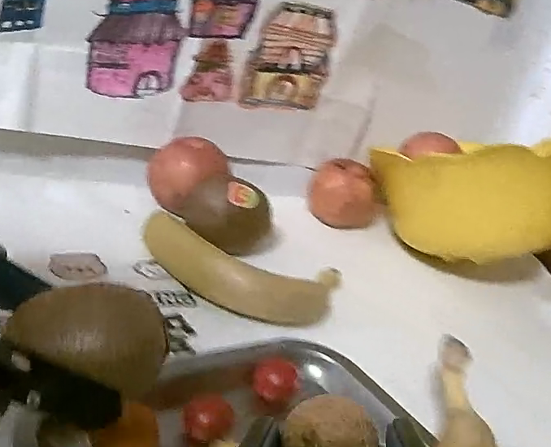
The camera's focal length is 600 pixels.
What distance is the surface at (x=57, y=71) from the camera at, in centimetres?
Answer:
45.4cm
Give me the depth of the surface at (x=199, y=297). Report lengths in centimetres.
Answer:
40.2cm
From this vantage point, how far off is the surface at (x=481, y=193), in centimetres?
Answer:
46.3cm
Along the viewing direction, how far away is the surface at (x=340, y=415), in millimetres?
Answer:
136mm
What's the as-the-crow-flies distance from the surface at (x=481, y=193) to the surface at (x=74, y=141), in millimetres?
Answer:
334mm
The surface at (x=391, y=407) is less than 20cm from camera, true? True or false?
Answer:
false
